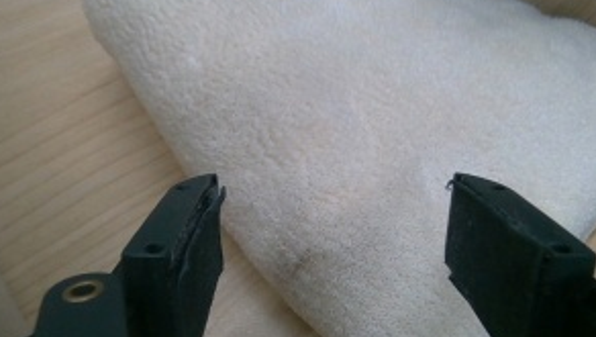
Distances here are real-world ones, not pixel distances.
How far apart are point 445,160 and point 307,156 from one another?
0.153 feet

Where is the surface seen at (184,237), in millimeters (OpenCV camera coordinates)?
(-20, 12, 76)

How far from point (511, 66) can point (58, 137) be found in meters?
0.19

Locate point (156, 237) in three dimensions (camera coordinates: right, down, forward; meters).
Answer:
(-0.024, 0.012, 0.074)

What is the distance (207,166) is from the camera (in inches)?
5.78

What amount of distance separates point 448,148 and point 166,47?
0.10 m

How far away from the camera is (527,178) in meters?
0.15

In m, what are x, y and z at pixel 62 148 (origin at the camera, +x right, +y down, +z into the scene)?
(-0.100, -0.009, 0.185)

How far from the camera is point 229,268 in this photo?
6.36 inches

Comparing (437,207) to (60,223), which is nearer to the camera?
(437,207)

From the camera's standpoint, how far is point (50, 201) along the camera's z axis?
171mm

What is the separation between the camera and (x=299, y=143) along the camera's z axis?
0.14m

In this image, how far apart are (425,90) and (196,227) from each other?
0.11 metres

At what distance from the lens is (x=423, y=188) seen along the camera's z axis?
0.14m

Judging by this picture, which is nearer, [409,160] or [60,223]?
[409,160]

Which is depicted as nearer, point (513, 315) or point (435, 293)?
point (513, 315)

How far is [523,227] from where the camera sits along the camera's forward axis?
0.248 ft

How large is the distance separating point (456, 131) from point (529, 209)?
0.07 meters

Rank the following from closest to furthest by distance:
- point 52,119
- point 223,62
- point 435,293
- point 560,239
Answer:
point 560,239 < point 435,293 < point 223,62 < point 52,119

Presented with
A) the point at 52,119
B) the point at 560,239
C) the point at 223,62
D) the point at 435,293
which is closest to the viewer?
the point at 560,239

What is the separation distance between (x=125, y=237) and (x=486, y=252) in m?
0.13

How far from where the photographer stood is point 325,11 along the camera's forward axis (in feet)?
0.59

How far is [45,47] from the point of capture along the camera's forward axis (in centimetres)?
21.7
